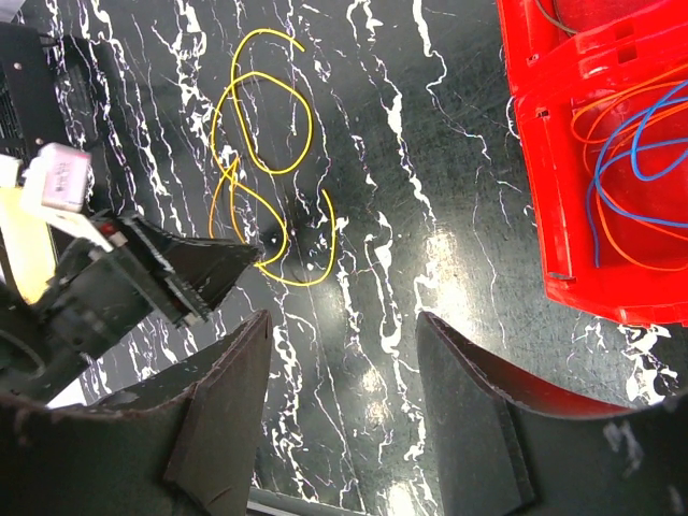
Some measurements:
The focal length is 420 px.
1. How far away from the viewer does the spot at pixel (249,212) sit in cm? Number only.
42.3
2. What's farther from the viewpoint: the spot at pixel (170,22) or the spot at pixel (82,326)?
spot at pixel (170,22)
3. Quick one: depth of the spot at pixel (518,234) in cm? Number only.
28.5
